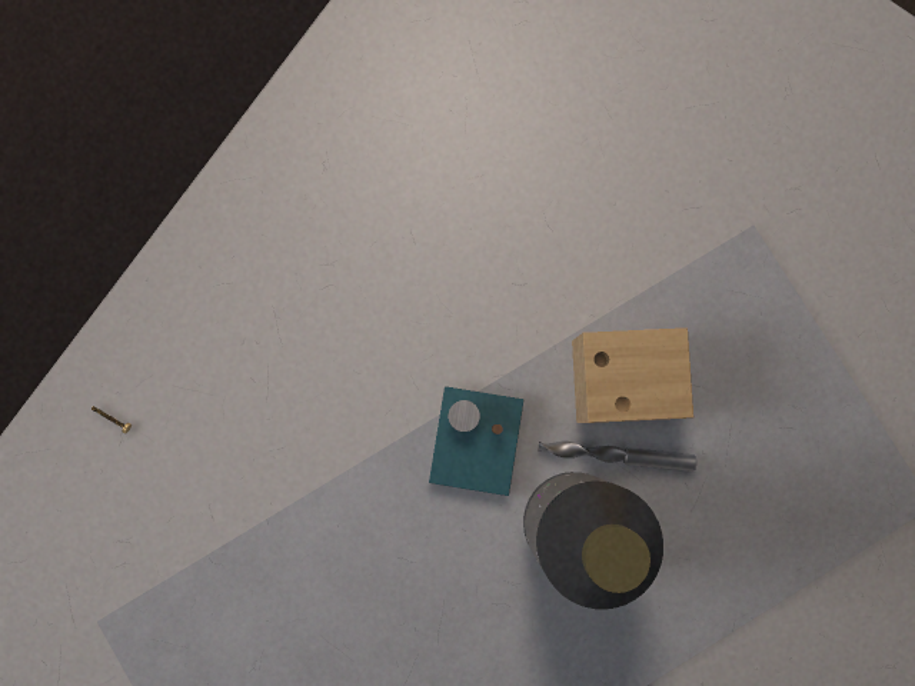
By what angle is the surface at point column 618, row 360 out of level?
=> 0 degrees
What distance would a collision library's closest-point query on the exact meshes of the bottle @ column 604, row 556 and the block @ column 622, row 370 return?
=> 3 cm
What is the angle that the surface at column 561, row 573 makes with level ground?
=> 60 degrees
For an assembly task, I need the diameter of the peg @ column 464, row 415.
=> 2 cm
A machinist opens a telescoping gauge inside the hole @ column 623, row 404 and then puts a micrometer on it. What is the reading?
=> 1 cm
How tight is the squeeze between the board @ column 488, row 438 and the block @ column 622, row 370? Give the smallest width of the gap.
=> 3 cm
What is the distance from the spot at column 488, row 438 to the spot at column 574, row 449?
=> 6 cm
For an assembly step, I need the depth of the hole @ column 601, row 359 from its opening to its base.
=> 1 cm
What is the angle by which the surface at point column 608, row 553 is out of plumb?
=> 90 degrees
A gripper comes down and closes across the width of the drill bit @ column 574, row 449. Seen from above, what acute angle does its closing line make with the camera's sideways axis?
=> 84 degrees
